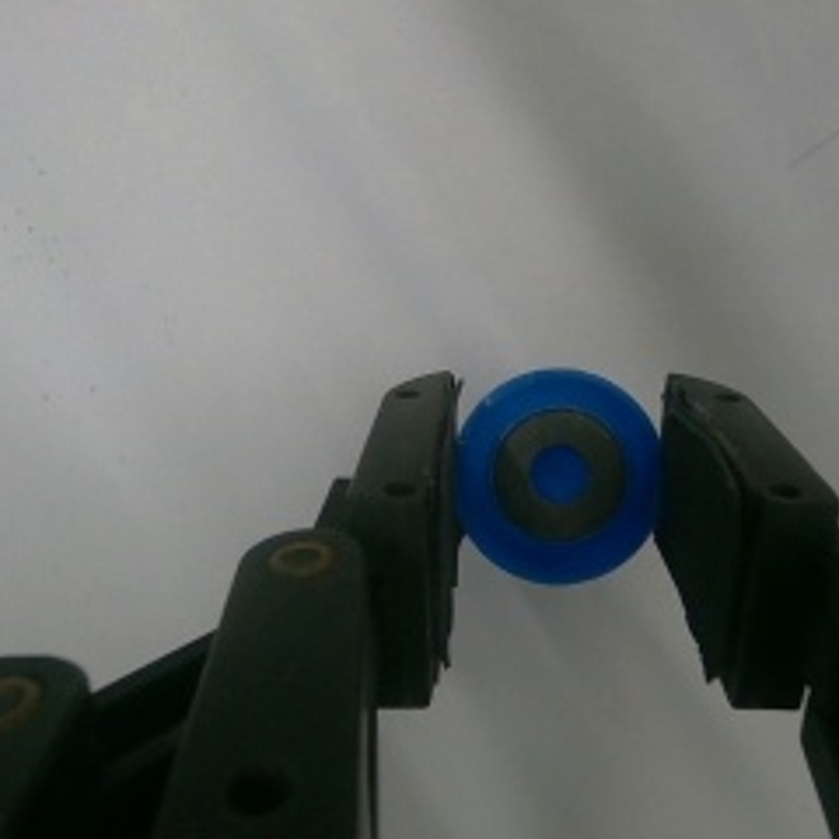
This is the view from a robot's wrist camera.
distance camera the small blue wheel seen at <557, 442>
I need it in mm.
87 millimetres
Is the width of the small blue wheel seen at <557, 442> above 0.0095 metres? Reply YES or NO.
YES
